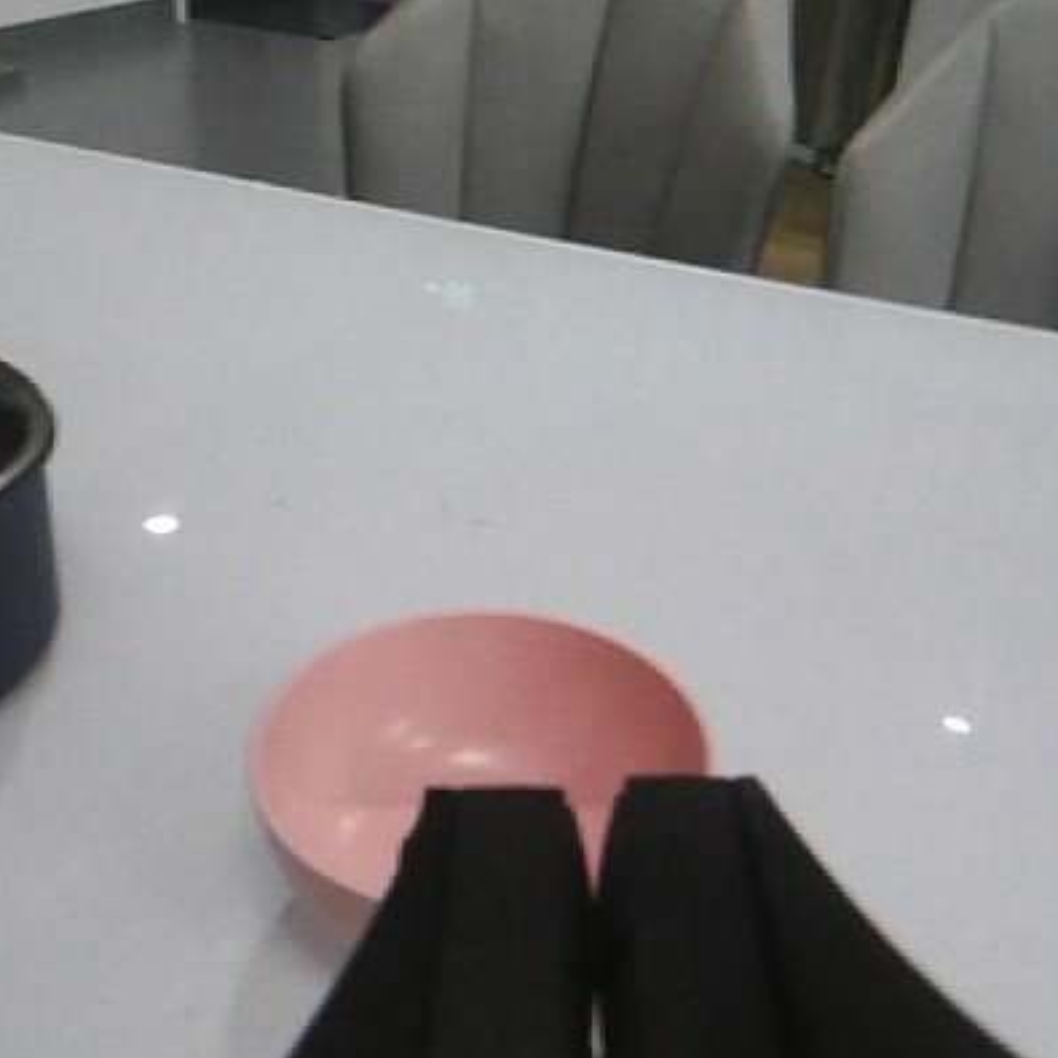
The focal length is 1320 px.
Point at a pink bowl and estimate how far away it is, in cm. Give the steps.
Position in the image: (448, 700)
Edges: (261, 805), (684, 697)
Size in pixels = √((684 - 261)² + (805 - 697)²) = 437 px
Real size ≈ 13.0 cm
Distance from the camera = focal length × real size / size in pixels = 1320 × 13.0 / 437 = 39.3 cm
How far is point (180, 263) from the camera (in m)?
0.861
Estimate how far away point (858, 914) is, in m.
0.093
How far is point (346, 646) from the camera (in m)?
0.420
